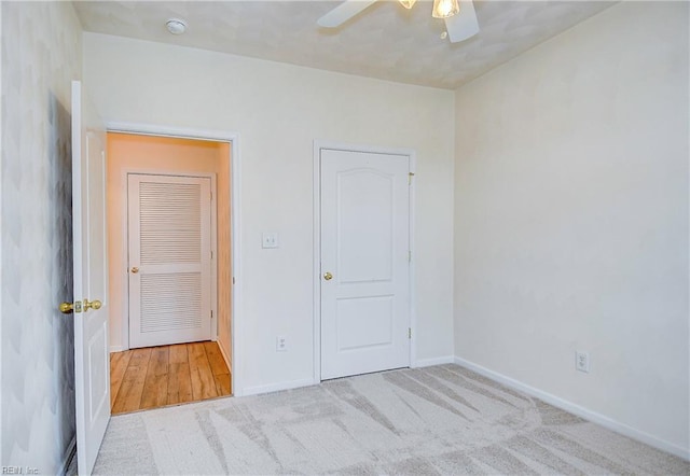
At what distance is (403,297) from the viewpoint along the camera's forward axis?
3.64 meters

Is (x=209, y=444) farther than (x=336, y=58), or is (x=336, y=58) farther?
(x=336, y=58)

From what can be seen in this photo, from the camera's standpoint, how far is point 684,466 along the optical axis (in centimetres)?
204

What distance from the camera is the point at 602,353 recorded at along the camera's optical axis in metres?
2.51

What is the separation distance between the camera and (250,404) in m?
2.86

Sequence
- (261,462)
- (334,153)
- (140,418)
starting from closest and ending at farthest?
(261,462), (140,418), (334,153)

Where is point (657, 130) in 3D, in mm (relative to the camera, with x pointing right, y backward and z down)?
(1737, -2199, -597)

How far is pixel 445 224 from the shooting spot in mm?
3793

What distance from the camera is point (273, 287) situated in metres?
3.13

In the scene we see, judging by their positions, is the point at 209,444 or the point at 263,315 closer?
the point at 209,444

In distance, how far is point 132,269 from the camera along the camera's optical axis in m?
4.35

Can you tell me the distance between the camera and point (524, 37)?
2.76m

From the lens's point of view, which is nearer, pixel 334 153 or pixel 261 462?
pixel 261 462

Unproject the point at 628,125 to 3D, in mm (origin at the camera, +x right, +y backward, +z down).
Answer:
(1674, -2338, -667)

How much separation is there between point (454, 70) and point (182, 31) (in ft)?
6.92

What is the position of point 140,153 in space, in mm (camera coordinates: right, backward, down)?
(-2262, -4375, -937)

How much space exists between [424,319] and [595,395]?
1478 millimetres

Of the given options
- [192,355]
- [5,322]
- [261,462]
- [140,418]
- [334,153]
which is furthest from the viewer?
[192,355]

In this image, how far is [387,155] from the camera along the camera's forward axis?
354 centimetres

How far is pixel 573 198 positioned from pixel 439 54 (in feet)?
4.71

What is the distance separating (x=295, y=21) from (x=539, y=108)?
6.02 feet

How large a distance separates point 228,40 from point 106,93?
90 centimetres

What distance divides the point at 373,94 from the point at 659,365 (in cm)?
279
